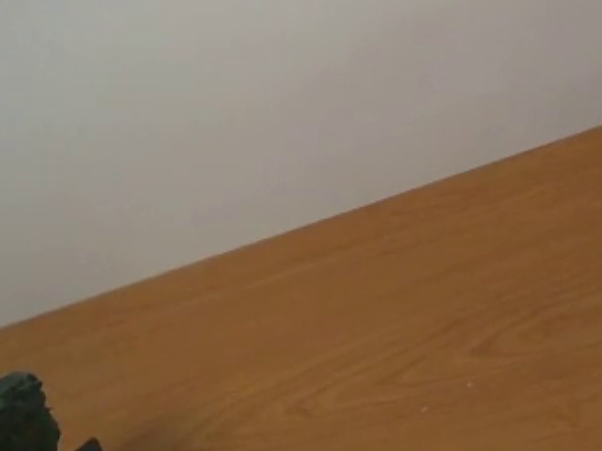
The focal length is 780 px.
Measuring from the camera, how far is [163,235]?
74.9 cm

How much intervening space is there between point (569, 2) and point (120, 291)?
499mm

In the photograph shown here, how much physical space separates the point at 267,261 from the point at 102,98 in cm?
20.6

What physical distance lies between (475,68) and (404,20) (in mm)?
76

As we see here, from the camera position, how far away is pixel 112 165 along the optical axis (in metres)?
0.69

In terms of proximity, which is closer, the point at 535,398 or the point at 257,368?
the point at 535,398

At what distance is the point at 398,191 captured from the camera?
0.71m

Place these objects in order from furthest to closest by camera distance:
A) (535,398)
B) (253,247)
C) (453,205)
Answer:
(253,247)
(453,205)
(535,398)

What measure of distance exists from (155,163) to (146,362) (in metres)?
0.17

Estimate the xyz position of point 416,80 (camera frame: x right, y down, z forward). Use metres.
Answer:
(0.094, -0.119, 0.627)

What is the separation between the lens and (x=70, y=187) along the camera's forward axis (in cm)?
71.0

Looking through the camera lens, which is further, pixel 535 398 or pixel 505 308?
pixel 505 308

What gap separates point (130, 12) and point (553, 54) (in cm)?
33.3

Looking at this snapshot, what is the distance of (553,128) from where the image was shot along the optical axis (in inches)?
26.01

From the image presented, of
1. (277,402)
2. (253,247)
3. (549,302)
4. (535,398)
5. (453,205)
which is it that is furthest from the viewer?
(253,247)

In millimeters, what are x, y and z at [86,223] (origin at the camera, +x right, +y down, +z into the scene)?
(-191, -4, 739)

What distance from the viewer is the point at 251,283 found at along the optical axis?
72.0 cm

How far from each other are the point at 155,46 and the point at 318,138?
153 millimetres

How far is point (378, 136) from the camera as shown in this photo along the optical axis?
0.67 meters

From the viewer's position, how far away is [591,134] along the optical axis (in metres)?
0.66

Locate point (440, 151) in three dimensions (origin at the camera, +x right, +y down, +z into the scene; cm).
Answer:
(12.3, -6.5, 67.9)

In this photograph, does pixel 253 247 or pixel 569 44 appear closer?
pixel 569 44

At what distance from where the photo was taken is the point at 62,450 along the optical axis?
0.10 meters
